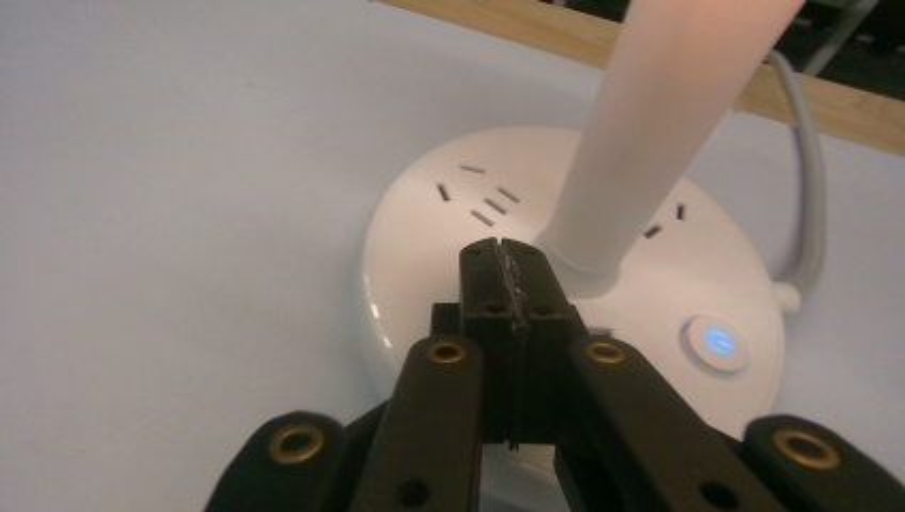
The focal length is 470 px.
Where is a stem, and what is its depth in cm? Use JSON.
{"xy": [660, 129], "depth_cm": 8.1}
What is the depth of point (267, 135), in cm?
18.7
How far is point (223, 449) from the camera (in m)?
0.118
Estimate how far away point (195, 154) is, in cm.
17.7
